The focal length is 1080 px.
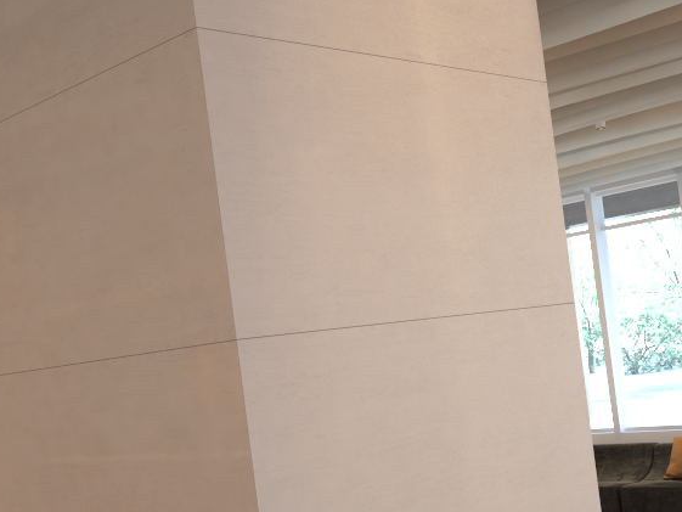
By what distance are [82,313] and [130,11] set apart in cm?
69

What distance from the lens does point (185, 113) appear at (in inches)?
87.5

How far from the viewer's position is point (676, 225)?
14180 millimetres

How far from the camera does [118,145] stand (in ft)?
7.83

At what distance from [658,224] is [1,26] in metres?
12.7

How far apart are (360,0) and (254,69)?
16.1 inches

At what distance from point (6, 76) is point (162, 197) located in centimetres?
69

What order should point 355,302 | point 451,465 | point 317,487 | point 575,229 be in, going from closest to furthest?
point 317,487, point 355,302, point 451,465, point 575,229

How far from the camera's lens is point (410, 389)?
97.8 inches

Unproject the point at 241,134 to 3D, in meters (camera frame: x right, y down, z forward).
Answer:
(-0.20, -0.25, 2.23)

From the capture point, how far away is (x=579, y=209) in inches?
598

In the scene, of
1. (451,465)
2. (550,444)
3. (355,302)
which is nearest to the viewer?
(355,302)

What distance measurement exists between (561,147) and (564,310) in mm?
8220

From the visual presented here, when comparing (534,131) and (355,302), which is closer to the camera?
(355,302)

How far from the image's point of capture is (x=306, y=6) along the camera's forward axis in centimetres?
243

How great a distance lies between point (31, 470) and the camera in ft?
8.89

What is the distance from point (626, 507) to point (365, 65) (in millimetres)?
7550

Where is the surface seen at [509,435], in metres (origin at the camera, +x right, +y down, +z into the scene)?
(0.43, 0.46, 2.73)

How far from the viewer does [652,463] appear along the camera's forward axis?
32.0 ft

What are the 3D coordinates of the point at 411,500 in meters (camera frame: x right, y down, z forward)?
(0.16, 0.56, 2.43)

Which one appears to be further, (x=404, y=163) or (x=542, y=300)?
(x=542, y=300)

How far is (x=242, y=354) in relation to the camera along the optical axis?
2140 mm
